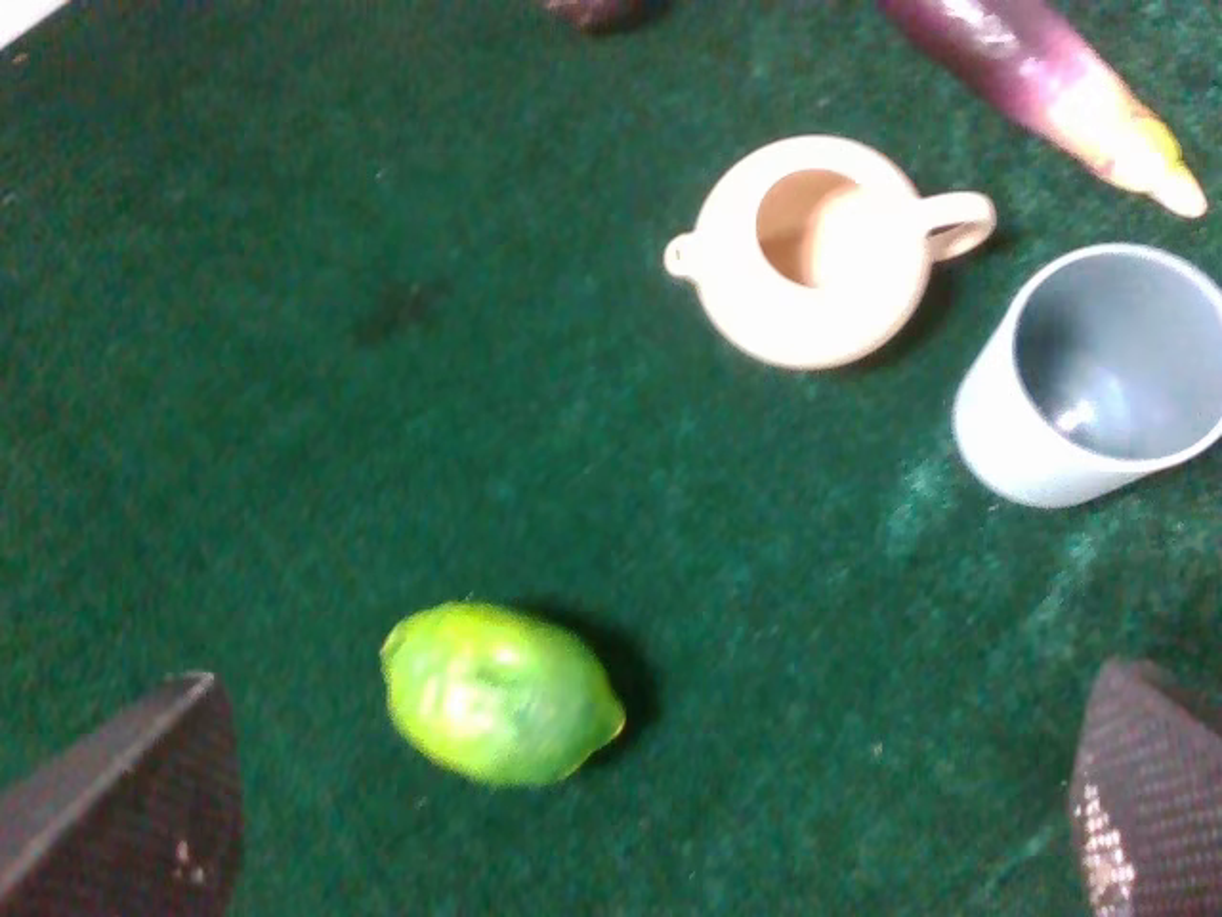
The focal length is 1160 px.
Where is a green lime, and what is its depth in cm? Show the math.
Pixel: (499, 692)
Edge pixels: (385, 644), (607, 745)
Apparent size = sqrt((607 - 385)**2 + (745 - 644)**2) = 244 px
Physical size ~ 8.8 cm
Distance from the camera = focal length * physical size / apparent size = 1160 * 8.8 / 244 = 41.8 cm
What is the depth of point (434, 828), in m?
0.45
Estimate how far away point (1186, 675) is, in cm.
43.6
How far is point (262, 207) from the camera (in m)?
0.51
